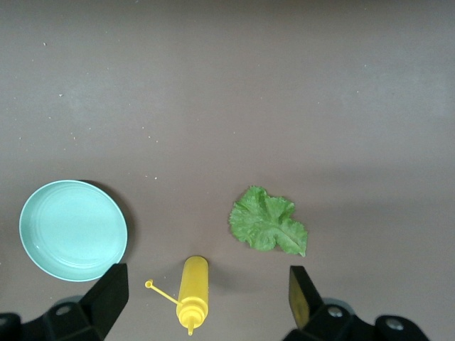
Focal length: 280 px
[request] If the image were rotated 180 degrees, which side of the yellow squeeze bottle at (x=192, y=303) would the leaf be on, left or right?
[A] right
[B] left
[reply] B
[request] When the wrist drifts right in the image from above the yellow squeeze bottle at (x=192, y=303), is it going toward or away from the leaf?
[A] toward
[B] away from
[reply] A
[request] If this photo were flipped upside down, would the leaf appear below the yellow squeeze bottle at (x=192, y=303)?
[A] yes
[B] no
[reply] A
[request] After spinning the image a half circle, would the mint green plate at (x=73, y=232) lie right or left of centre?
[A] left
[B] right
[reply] B
